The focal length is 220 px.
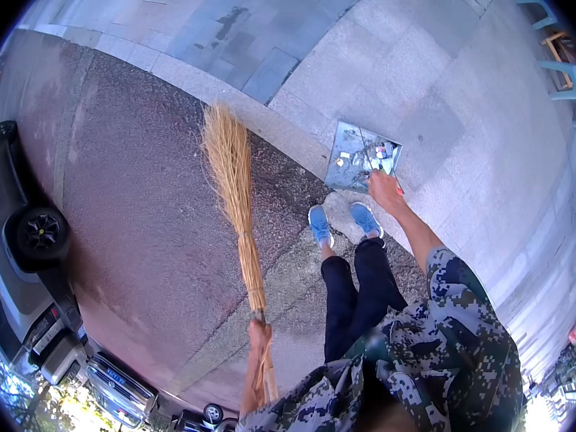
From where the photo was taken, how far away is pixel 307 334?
4.985 feet

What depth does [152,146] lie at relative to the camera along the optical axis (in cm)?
110.5

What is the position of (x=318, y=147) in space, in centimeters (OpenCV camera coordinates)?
(15.1, -33.9, 105.1)

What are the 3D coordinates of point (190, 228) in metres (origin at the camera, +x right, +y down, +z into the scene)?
(-0.618, 0.076, 1.298)

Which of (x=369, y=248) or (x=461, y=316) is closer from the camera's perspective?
(x=461, y=316)

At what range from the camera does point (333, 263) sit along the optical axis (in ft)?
2.741

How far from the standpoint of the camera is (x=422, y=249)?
0.376 m

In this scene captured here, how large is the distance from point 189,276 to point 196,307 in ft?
0.981

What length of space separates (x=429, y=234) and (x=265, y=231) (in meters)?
0.962

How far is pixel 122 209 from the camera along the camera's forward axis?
1.304 metres

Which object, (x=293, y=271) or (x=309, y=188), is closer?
(x=309, y=188)

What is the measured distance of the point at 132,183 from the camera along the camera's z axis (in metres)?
1.212

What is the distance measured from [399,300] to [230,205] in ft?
2.061

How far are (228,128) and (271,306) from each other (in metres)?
1.177

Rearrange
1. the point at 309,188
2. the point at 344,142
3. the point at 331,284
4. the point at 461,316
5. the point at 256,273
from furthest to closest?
1. the point at 309,188
2. the point at 344,142
3. the point at 331,284
4. the point at 256,273
5. the point at 461,316

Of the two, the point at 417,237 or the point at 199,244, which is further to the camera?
the point at 199,244

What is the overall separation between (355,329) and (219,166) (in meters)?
0.725

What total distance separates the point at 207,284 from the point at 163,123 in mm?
1126

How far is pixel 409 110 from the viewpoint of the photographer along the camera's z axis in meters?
0.896

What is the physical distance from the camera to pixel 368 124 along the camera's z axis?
955mm

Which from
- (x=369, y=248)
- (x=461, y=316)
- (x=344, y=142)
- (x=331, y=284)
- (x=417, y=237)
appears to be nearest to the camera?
(x=461, y=316)

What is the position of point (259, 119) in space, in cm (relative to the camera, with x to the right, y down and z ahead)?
(-14.4, -48.1, 102.1)

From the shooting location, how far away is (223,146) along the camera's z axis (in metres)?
0.797
